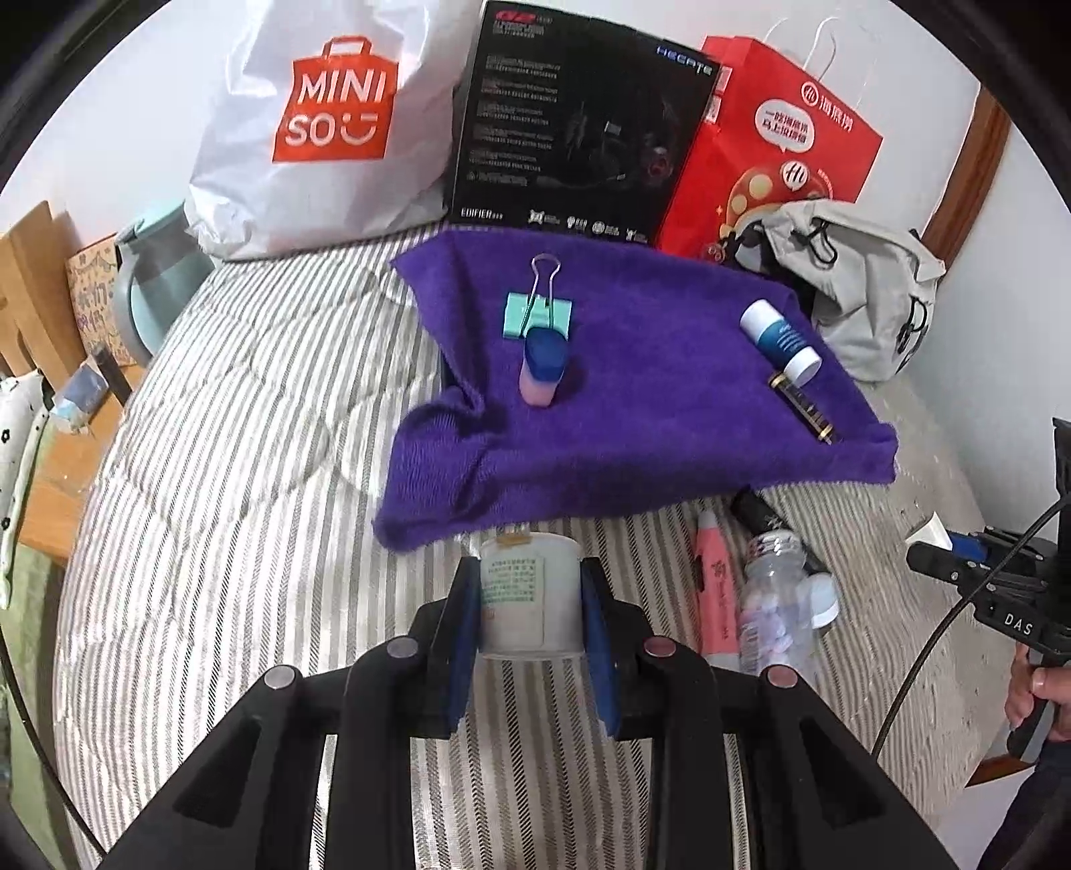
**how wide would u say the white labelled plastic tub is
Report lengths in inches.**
Best guess: 1.0 in.

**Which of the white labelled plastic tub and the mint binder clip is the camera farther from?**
My answer is the mint binder clip.

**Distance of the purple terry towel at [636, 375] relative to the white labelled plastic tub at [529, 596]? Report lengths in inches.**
~7.5 in

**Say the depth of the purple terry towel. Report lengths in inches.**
About 9.9 in.

